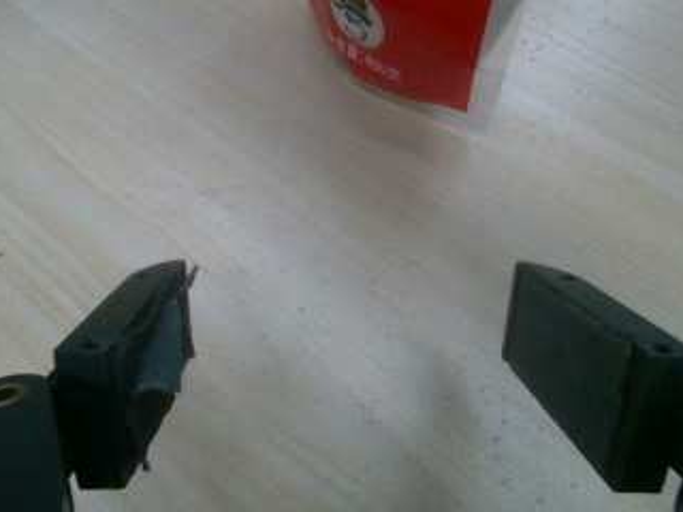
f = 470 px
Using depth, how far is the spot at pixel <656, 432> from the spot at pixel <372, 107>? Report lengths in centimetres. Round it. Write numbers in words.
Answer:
Thirteen centimetres.
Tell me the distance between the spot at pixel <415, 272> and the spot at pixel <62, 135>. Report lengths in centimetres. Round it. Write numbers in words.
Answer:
Thirteen centimetres.
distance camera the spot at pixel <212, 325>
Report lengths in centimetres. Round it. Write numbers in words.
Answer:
Thirteen centimetres.
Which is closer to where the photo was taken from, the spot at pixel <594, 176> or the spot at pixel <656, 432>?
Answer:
The spot at pixel <656, 432>.
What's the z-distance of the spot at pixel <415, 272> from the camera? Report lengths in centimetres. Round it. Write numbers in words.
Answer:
Fourteen centimetres.
